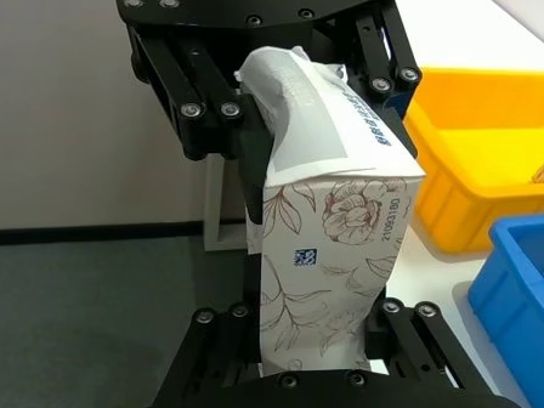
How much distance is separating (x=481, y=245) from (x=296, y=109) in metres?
0.32

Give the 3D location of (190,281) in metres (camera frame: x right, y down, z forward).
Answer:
(-0.187, 0.178, 1.102)

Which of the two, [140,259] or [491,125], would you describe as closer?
[491,125]

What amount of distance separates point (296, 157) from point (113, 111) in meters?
0.91

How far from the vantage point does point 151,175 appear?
1.08 metres

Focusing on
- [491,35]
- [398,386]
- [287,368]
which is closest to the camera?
[398,386]

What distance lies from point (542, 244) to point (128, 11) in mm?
319

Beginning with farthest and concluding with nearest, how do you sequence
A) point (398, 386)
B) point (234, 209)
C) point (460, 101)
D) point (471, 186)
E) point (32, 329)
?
point (234, 209) → point (32, 329) → point (460, 101) → point (471, 186) → point (398, 386)

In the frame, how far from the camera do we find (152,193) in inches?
44.31

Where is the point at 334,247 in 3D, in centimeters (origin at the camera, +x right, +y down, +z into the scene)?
(1.7, 1.2, 12.8)

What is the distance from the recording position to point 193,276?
1114 millimetres

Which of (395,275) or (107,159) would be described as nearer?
(395,275)

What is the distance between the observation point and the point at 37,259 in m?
1.14

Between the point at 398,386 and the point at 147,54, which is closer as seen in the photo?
the point at 398,386

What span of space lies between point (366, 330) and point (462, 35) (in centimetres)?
69.9

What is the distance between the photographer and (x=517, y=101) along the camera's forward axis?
51.4cm

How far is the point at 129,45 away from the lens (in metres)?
0.86

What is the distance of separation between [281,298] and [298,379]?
24 millimetres

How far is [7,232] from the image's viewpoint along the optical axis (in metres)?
1.14

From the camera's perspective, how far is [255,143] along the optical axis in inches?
5.53

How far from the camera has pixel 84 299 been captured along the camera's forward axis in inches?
41.72

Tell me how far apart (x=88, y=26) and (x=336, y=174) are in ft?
2.75

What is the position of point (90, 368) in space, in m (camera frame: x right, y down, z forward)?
(-0.358, 0.325, 0.945)
